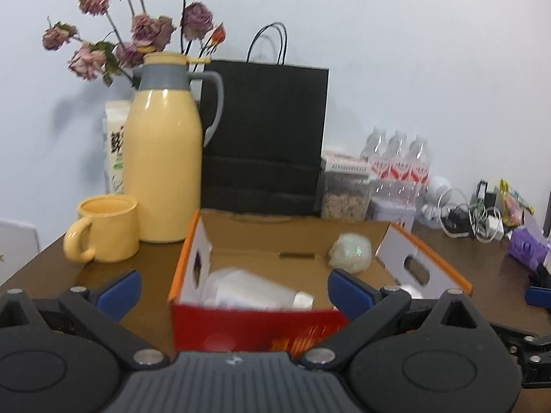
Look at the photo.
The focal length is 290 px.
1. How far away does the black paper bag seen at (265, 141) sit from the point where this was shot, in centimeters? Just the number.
57.4
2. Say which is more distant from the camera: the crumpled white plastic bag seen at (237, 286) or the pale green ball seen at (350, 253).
pale green ball
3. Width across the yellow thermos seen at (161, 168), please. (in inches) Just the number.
5.2
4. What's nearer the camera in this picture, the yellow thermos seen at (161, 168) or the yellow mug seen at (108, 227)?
yellow mug
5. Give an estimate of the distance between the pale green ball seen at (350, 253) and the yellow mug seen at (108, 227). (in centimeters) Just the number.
34.6
